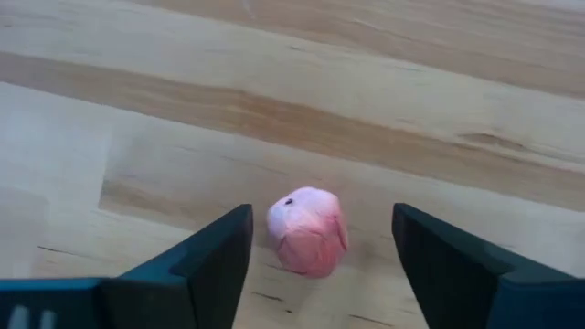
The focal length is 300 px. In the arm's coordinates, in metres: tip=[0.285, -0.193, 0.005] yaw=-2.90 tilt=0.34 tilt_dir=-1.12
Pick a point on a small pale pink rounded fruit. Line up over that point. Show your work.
Small pale pink rounded fruit: pixel (307, 231)
Spot straight below the gripper: (327, 215)
Error right in the image: about -0.007 m
Error up in the image: about -0.003 m
Image right, in the arm's axes = (cos(yaw), sin(yaw)) = (cos(-2.90), sin(-2.90)) = (-0.971, -0.239)
Image up, in the arm's axes = (-sin(yaw), cos(yaw)) = (0.239, -0.971)
Move = error right * image right + error up * image up = -0.007 * (-0.971, -0.239) + (-0.003) * (0.239, -0.971) = (0.006, 0.005) m
New position = tip + move = (0.285, -0.193) + (0.006, 0.005) = (0.291, -0.188) m
Distance to move = sqrt(0.006^2 + 0.005^2) = 0.008 m
Lined up before the move (within 0.02 m)? 0.008 < 0.02, so yes
